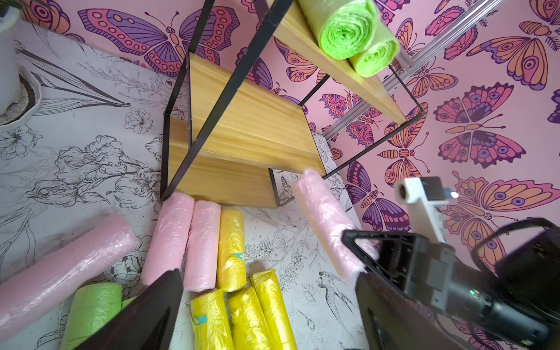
1. To make the pink roll located at x=47, y=289 bump the lime green roll located at x=343, y=22 by a sideways shove, should the shove go leftward or rightward, as the camera sees it?
rightward
2. If I crop a thin strip at a time from the right side, which of the pink roll located at x=47, y=289 or the lime green roll located at x=343, y=22 stays in the picture longer?
the pink roll
3. If the photo is trimmed a little at a time from the bottom, which of the lime green roll located at x=343, y=22 or the pink roll located at x=47, y=289 gets cut off first?
the pink roll
